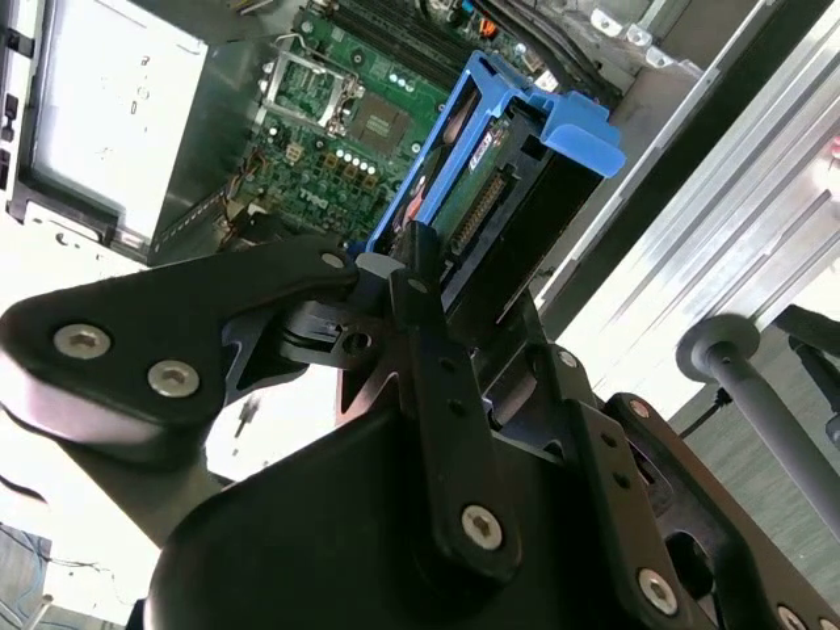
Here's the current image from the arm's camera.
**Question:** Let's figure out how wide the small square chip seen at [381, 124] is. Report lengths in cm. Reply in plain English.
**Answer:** 4.1 cm, roughly.

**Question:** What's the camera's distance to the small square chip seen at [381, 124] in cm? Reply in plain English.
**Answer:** The small square chip seen at [381, 124] sits about 42.2 cm away.

